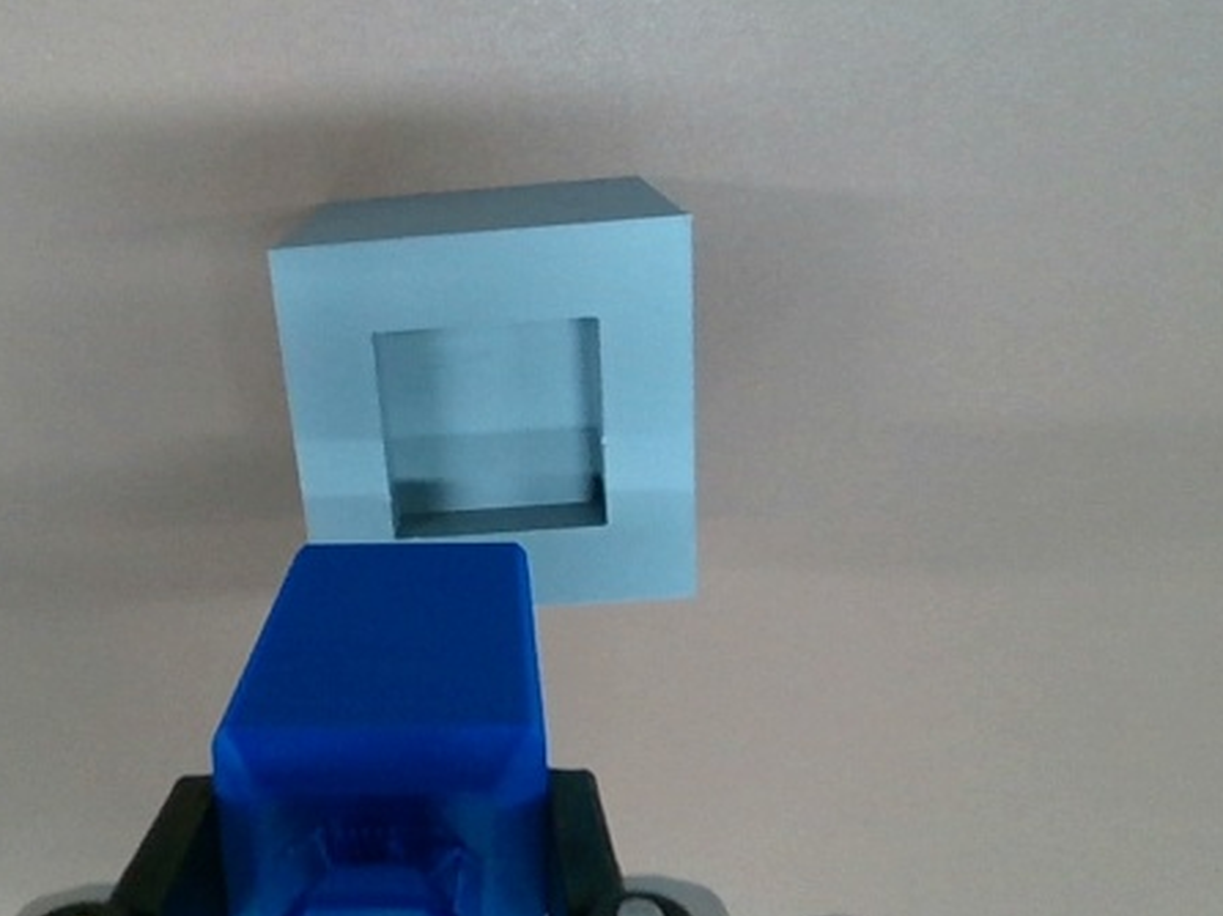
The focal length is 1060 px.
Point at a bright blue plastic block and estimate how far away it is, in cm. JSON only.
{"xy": [382, 777], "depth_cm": 14.3}
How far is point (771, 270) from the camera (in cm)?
29.9
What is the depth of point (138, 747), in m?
0.36
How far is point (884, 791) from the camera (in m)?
0.35
